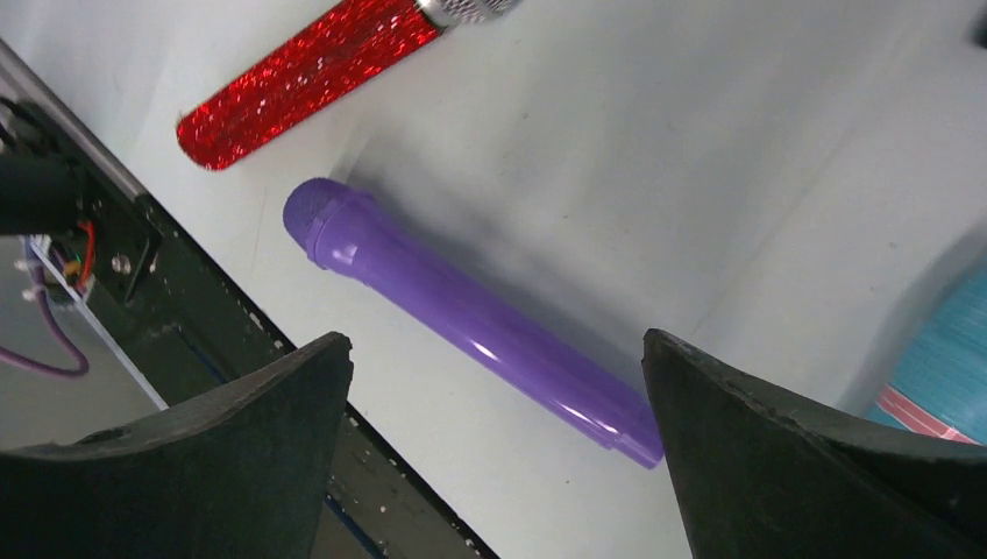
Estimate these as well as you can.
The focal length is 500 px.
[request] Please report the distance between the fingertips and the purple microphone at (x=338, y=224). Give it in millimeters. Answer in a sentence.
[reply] Measured from the fingertips, the purple microphone at (x=338, y=224) is 143 millimeters away.
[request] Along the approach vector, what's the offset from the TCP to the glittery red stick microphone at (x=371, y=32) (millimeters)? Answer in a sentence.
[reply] Moving straight along its axis, the tool tip reaches the level of the glittery red stick microphone at (x=371, y=32) after 174 millimeters.
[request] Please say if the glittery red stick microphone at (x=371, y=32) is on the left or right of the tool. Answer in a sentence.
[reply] Relative to my fingers, the glittery red stick microphone at (x=371, y=32) is on my left.
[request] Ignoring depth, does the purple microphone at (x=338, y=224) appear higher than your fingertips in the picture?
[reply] Yes.
